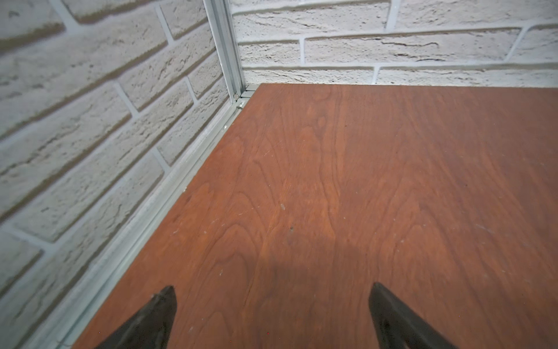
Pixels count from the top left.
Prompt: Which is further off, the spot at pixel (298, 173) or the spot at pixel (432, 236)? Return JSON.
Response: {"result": "spot at pixel (298, 173)"}

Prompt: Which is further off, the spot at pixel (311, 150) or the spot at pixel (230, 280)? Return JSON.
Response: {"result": "spot at pixel (311, 150)"}

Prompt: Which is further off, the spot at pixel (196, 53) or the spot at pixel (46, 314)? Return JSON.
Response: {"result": "spot at pixel (196, 53)"}

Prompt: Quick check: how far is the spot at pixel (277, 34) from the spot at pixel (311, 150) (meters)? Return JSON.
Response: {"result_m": 0.252}

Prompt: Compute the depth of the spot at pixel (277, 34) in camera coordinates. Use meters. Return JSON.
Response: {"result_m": 0.375}

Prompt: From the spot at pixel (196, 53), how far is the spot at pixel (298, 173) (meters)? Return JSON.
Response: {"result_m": 0.256}

